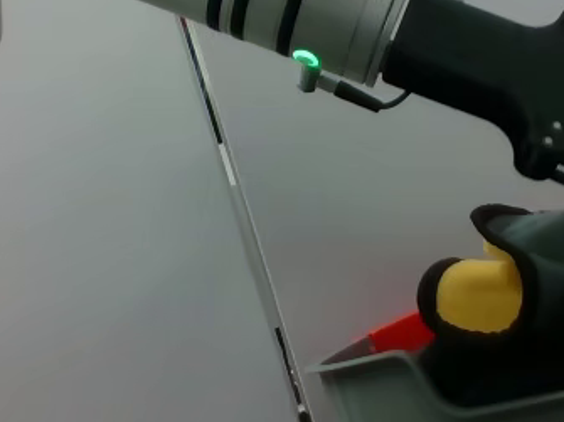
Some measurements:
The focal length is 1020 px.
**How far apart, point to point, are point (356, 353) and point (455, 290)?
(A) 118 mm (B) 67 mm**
(A)

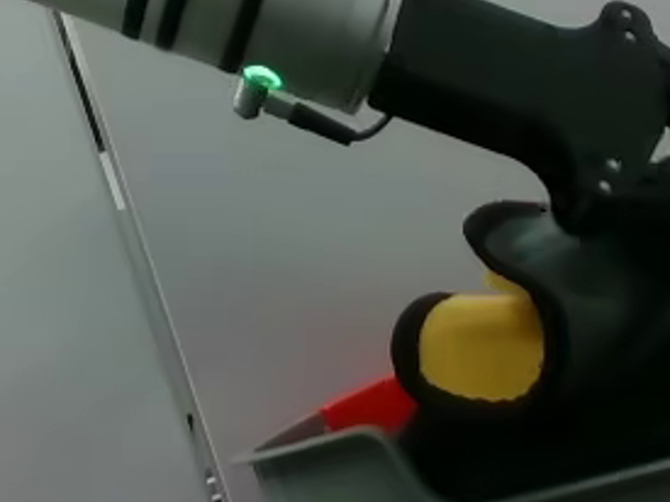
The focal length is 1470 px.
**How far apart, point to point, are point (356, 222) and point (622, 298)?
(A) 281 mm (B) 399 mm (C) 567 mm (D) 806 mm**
(A)

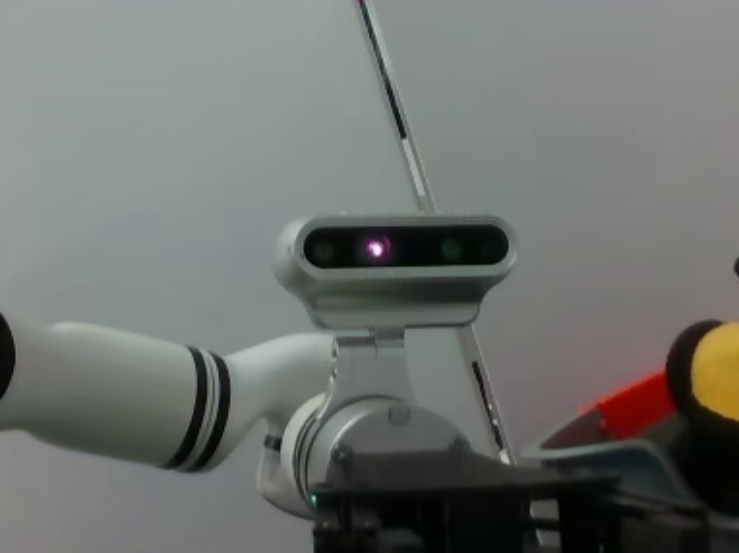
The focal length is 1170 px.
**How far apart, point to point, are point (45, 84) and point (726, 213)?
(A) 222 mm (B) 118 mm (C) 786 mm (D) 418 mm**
(D)

